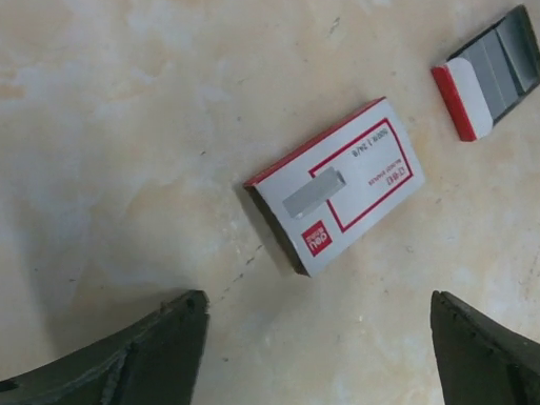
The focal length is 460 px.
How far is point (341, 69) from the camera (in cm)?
18.2
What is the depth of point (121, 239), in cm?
14.0
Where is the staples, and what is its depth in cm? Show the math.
Pixel: (314, 194)
Endpoints: (312, 138), (370, 227)
Size in pixels = sqrt((370 - 312)^2 + (227 - 138)^2) = 106 px
Physical size: about 4.1 cm
Depth = focal length * physical size / size in pixels = 460 * 4.1 / 106 = 17.8 cm
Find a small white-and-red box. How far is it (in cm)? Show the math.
Pixel: (367, 171)
Endpoints: (312, 139), (369, 229)
Size in pixels = sqrt((369 - 312)^2 + (229 - 139)^2) = 107 px
Physical size: about 4.1 cm
Depth = focal length * physical size / size in pixels = 460 * 4.1 / 107 = 17.6 cm
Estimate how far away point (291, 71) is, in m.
0.170
